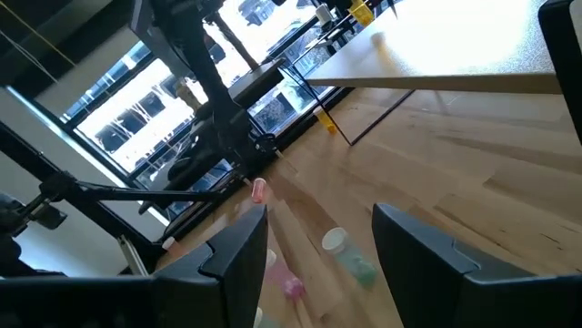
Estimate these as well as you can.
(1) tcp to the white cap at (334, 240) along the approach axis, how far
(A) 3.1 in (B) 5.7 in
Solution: (B) 5.7 in
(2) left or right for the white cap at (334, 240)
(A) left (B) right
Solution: (B) right
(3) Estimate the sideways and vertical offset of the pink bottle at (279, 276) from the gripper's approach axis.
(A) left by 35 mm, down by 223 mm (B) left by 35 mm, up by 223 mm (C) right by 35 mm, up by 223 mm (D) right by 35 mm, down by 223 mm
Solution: (A) left by 35 mm, down by 223 mm
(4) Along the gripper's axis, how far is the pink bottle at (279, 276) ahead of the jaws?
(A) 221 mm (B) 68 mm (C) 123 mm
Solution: (A) 221 mm
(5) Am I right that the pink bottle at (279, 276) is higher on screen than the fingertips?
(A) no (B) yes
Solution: (A) no
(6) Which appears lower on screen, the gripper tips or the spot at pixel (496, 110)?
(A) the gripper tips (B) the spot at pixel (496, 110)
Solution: (A) the gripper tips
